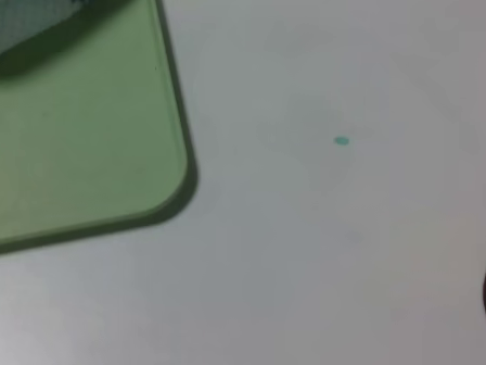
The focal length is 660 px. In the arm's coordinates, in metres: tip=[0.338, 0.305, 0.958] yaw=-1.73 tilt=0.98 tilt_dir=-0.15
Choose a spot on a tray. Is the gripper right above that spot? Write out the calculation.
Tray: pixel (52, 158)
Where the gripper would land: below the picture
Offset right in the picture ~ -0.087 m
Offset up in the picture ~ 0.152 m
Picture right, in the arm's axes = (cos(yaw), sin(yaw)) = (cos(-1.73), sin(-1.73)) = (-0.159, -0.987)
Picture up, in the arm's axes = (-sin(yaw), cos(yaw)) = (0.987, -0.159)
Move = offset right * picture right + offset up * picture up = -0.087 * (-0.159, -0.987) + 0.152 * (0.987, -0.159) = (0.164, 0.062) m
Goal = tip + move = (0.338, 0.305) + (0.164, 0.062) = (0.502, 0.367) m
Distance to move = sqrt(0.164**2 + 0.062**2) = 0.175 m
Lined up (within 0.02 m)? 0.175 >= 0.02, so no
